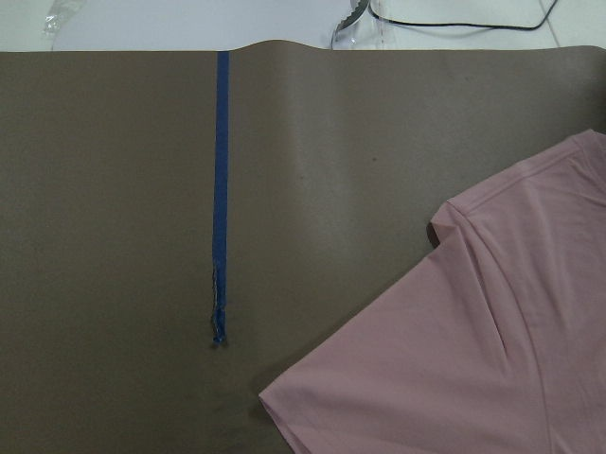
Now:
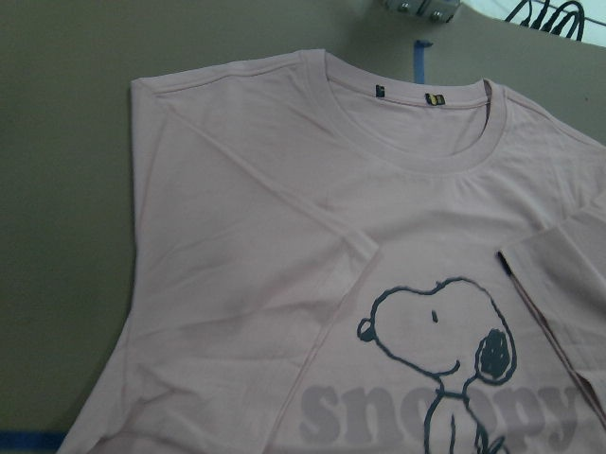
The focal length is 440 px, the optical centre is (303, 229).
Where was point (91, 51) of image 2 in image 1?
[394, 181]
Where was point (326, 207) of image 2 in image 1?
out of view
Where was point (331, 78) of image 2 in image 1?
out of view
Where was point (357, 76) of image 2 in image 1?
out of view
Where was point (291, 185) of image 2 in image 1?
out of view
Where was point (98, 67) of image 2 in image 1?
[405, 196]
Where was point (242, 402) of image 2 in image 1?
out of view
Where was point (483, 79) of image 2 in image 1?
out of view
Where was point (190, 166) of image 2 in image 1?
[523, 281]
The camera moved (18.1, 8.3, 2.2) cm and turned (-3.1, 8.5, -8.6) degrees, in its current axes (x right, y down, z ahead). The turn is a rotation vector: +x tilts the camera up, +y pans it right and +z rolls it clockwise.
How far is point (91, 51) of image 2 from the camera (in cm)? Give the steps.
Match in image 1: (394, 181)
Lens distortion: small
Corrected for the turn = (394, 181) rotated by (3.1, -8.5, 8.6) degrees = (336, 167)
Shift in x = 336 - 91 = 245 px
Pixels from centre = 336 - 303 = 33 px
Depth = (focal length * move right - pixels from centre * move ahead) / shift = (440 * 18.1 - 33 * 2.2) / 245 = (7964 - 72.6) / 245 = 7891.4 / 245 = 32.2 cm
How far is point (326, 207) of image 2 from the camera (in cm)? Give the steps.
Match in image 1: out of view, so can't triangulate
Depth ≈ 32.5 cm
